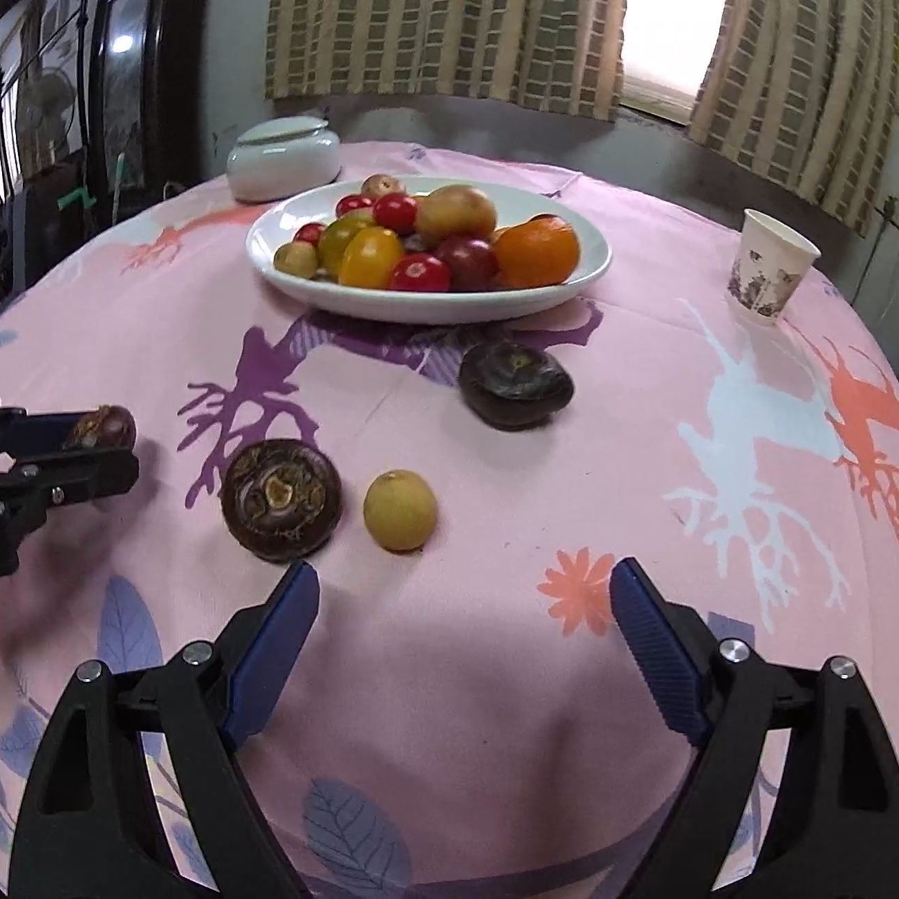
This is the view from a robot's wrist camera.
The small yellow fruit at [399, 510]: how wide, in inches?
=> 1.0
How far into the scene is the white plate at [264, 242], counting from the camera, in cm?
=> 24.5
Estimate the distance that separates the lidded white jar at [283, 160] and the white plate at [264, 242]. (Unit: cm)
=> 19.4
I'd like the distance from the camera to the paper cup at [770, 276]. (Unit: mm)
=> 249
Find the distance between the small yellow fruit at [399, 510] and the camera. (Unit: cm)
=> 13.2
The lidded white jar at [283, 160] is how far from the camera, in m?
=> 0.339
